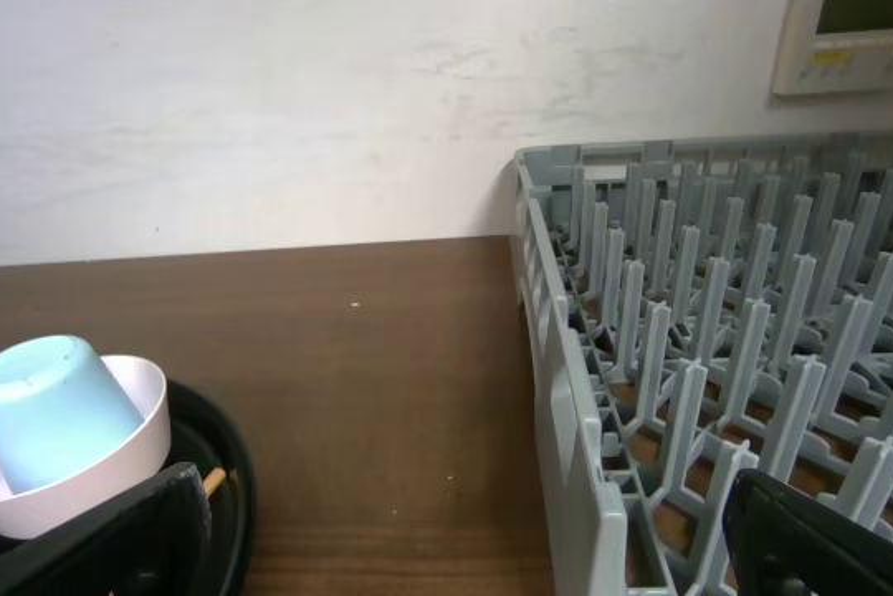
(1) Do you agree or disagree: the gripper isn't to the right of the light-blue cup in the wrist camera image.
(A) agree
(B) disagree
Solution: (B)
(2) Tapping the light-blue cup on its right edge sends it which way, away from the centre or toward the centre of the image?
(A) toward the centre
(B) away from the centre
Solution: (B)
